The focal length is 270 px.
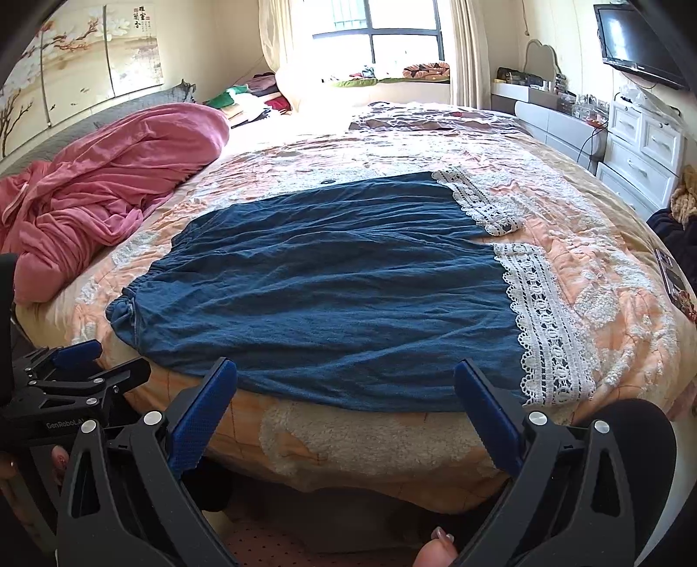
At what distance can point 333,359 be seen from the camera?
19.2cm

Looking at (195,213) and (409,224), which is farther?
(195,213)

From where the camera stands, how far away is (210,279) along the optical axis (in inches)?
11.46

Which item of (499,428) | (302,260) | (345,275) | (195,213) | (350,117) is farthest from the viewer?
(350,117)

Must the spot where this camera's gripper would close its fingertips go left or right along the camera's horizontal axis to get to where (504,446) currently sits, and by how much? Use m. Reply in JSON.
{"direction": "right", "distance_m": 0.049}

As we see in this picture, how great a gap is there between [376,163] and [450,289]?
0.412 m

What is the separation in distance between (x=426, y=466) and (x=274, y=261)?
24.8 cm

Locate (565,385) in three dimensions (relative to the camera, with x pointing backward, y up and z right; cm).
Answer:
(-13.7, -7.2, 16.1)

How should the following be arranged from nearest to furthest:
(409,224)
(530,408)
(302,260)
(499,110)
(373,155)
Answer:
(530,408), (302,260), (409,224), (373,155), (499,110)

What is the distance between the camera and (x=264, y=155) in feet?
2.488

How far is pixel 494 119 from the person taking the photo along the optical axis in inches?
34.08

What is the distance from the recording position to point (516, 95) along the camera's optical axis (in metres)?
1.500

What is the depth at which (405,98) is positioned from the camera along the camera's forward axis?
90.17 inches

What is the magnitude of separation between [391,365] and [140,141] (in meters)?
0.946

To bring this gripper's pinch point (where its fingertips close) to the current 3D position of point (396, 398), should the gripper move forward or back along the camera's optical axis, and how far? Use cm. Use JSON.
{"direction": "forward", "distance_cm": 3.9}

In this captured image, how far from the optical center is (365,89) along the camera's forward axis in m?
2.288

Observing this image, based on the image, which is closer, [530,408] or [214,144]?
[530,408]

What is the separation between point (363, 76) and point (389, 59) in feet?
1.415

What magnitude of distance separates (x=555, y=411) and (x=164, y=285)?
422 millimetres

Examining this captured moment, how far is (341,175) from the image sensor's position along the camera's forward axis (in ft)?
1.662

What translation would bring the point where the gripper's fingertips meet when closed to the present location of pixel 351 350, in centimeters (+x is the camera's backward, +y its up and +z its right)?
(-6.5, -1.1, 0.3)

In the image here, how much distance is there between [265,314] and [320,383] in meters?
0.088

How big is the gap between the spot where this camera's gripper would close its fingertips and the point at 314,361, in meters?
0.070

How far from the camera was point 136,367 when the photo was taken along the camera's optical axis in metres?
0.134

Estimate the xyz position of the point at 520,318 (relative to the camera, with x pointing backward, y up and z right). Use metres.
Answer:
(-0.192, -0.026, 0.148)

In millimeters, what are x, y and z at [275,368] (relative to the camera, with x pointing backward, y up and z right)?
(-194, -62, -55)
